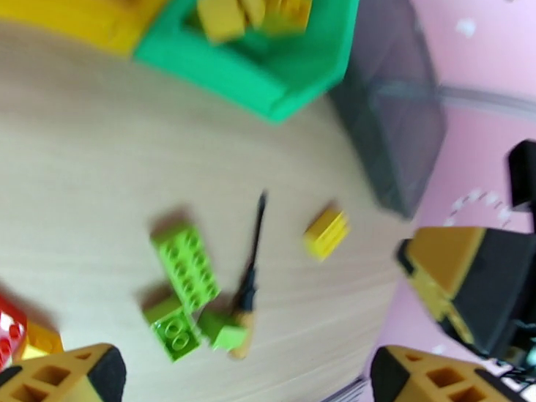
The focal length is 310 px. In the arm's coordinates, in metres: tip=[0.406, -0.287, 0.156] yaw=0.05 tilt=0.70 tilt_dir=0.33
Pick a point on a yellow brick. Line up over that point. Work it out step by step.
Yellow brick: at (325, 233)
Going straight down, the gripper lands at: (115, 236)
Error right in the picture ~ 0.203 m
Error up in the picture ~ -0.038 m
Picture right, in the arm's axes = (cos(yaw), sin(yaw)) = (cos(0.05), sin(0.05)) = (0.999, 0.050)
Picture up, in the arm's axes = (-sin(yaw), cos(yaw)) = (-0.050, 0.999)
Move = error right * picture right + error up * picture up = 0.203 * (0.999, 0.050) + (-0.038) * (-0.050, 0.999) = (0.205, -0.028) m
Goal = tip + move = (0.406, -0.287) + (0.205, -0.028) = (0.611, -0.315) m
Distance to move = sqrt(0.205**2 + (-0.028)**2) = 0.207 m
Lined up before moving (within 0.02 m)? 0.207 >= 0.02, so no
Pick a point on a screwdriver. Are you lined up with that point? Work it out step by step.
Screwdriver: at (244, 300)
Going straight down, the gripper lands at: (115, 236)
Error right in the picture ~ 0.102 m
Error up in the picture ~ -0.082 m
Picture right, in the arm's axes = (cos(yaw), sin(yaw)) = (cos(0.05), sin(0.05)) = (0.999, 0.050)
Picture up, in the arm's axes = (-sin(yaw), cos(yaw)) = (-0.050, 0.999)
Move = error right * picture right + error up * picture up = 0.102 * (0.999, 0.050) + (-0.082) * (-0.050, 0.999) = (0.106, -0.077) m
Goal = tip + move = (0.406, -0.287) + (0.106, -0.077) = (0.512, -0.364) m
Distance to move = sqrt(0.106**2 + (-0.077)**2) = 0.131 m
Lined up (within 0.02 m)? 0.131 >= 0.02, so no
